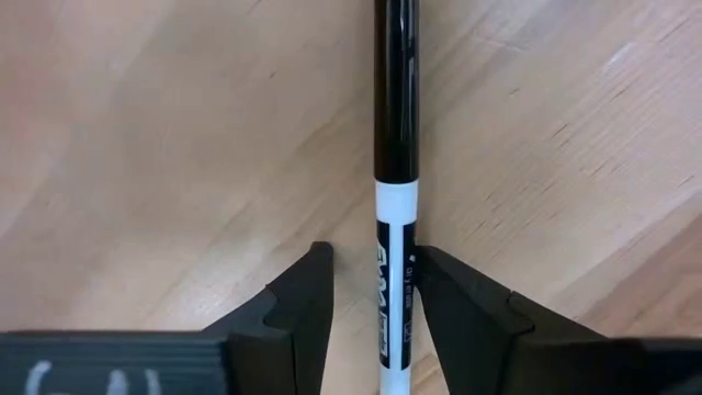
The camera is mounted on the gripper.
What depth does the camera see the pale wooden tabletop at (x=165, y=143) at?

6.9cm

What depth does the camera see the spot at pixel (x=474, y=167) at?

7.1cm

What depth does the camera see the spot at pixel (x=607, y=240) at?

7.8cm

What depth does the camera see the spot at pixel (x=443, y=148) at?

6.9cm

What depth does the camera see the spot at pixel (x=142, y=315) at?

8.1cm

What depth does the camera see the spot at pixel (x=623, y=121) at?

6.7cm

